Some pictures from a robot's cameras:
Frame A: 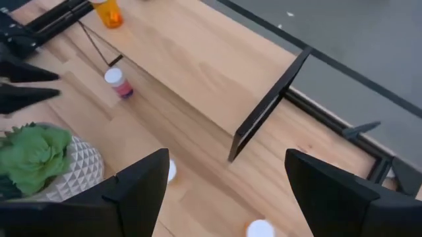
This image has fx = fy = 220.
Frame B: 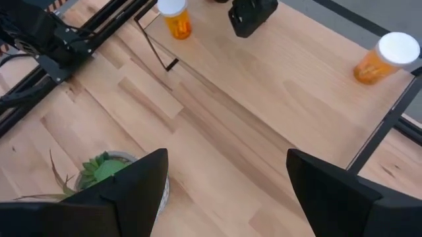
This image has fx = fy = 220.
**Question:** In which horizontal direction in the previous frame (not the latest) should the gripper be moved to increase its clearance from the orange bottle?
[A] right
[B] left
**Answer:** [A]

